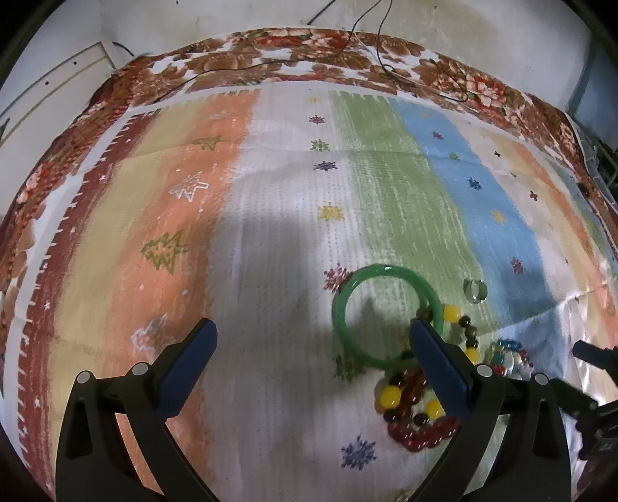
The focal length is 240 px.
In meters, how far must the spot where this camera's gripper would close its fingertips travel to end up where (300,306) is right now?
0.021

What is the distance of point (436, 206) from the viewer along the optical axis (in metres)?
0.209

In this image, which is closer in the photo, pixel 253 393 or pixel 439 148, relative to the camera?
pixel 253 393

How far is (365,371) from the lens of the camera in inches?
5.14

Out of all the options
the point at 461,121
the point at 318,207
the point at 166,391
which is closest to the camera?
the point at 166,391

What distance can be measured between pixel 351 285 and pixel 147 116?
0.445m

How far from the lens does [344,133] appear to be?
0.265 metres

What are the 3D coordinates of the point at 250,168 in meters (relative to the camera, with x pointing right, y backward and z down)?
(-0.062, -0.216, -0.085)

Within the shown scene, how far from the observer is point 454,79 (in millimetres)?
470

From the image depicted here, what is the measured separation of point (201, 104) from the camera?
30.3 centimetres

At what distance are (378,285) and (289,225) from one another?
81 mm

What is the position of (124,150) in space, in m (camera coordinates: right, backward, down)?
(-0.278, -0.242, -0.155)

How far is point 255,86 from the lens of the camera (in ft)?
1.114

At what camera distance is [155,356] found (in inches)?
4.74

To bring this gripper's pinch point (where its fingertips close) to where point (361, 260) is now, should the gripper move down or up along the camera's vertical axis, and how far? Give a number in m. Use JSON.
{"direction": "up", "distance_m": 0.030}

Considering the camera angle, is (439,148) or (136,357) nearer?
(136,357)

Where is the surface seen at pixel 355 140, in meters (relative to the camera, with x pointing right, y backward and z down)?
(0.051, -0.257, -0.136)

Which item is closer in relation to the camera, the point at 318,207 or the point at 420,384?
the point at 420,384

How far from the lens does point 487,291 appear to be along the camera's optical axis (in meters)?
0.163

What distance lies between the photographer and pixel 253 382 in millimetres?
121

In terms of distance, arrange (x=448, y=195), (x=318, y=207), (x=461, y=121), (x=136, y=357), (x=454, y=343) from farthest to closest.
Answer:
(x=461, y=121) > (x=448, y=195) > (x=318, y=207) > (x=454, y=343) > (x=136, y=357)

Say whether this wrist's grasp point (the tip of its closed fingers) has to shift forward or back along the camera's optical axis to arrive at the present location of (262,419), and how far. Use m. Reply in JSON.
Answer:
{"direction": "back", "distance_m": 0.021}

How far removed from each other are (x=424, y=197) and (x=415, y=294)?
10.8cm

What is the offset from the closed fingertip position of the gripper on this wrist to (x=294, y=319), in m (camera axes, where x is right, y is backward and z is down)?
(-0.011, -0.014, 0.006)

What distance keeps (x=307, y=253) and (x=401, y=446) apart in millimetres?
149

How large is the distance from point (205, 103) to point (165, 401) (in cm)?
40.9

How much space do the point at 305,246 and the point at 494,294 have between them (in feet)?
0.557
